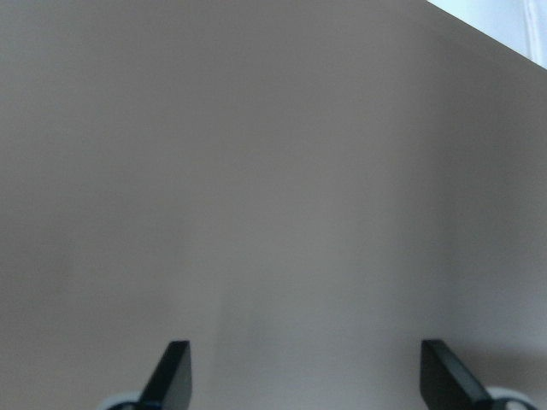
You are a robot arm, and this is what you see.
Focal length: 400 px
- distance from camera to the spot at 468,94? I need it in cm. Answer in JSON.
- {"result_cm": 37.7}
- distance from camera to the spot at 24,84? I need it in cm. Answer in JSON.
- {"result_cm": 20.8}
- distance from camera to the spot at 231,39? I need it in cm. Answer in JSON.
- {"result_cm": 27.6}
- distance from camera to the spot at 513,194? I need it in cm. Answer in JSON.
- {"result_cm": 38.0}
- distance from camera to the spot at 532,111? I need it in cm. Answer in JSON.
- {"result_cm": 41.9}
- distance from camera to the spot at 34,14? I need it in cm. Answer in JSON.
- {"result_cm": 22.1}
